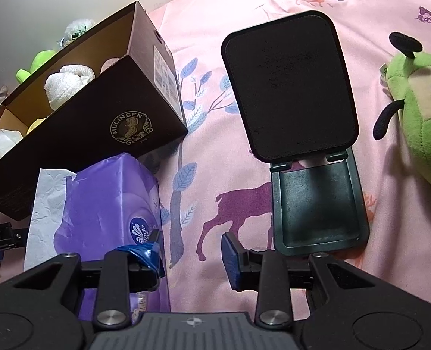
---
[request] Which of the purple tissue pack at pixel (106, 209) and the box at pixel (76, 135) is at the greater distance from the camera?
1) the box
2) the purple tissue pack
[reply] 1)
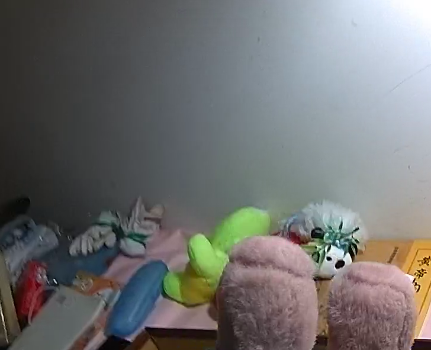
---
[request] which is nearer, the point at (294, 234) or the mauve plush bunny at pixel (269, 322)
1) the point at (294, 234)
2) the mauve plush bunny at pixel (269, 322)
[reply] 2)
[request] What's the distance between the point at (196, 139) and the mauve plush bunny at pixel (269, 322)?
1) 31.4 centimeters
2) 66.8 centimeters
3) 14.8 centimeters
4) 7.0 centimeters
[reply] 2)
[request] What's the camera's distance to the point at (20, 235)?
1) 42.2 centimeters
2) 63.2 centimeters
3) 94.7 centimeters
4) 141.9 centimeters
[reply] 3)
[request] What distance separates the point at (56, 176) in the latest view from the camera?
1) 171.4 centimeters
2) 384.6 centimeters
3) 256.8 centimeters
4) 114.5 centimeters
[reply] 4)
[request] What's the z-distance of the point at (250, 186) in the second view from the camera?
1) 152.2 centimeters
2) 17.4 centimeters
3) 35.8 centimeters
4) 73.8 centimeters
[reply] 4)
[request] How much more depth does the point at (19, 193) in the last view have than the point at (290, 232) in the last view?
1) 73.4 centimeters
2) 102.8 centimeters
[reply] 1)
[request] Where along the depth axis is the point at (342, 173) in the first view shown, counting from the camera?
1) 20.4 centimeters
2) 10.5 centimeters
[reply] 1)
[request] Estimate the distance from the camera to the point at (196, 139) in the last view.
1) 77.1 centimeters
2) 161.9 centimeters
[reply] 1)
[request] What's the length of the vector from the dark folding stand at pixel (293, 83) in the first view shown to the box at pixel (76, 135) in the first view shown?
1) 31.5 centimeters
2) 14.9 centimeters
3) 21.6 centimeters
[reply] 3)
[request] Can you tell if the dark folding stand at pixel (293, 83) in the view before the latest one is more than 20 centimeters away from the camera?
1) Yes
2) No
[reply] 2)
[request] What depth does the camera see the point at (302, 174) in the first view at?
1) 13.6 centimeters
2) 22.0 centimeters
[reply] 2)
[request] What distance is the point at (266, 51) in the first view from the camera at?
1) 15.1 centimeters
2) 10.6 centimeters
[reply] 1)
